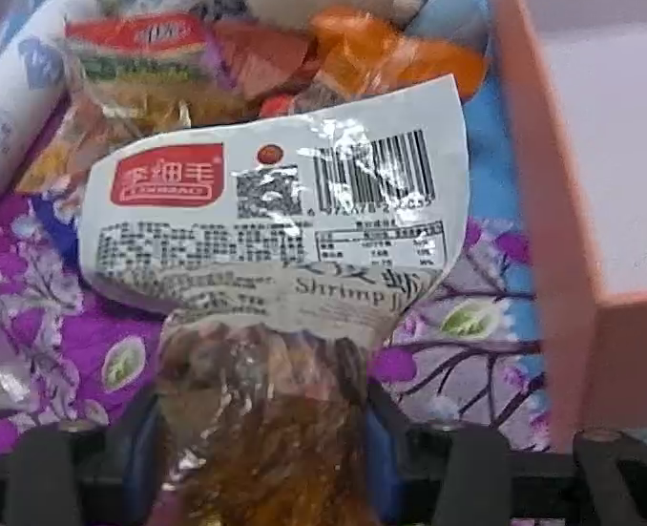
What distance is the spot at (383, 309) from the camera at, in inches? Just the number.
6.1

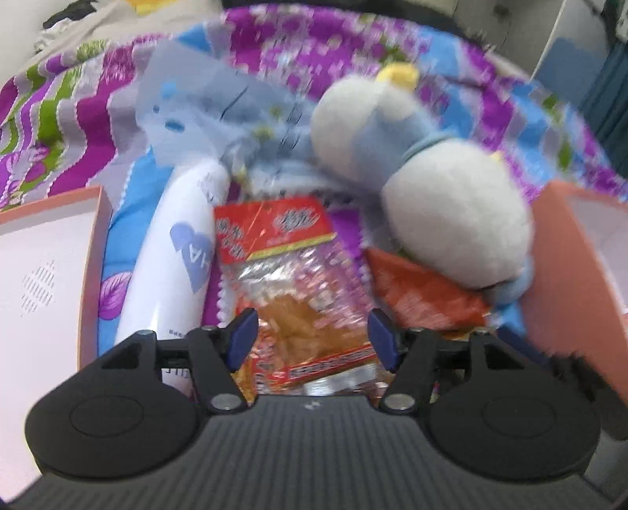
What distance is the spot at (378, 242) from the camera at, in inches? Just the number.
10.6

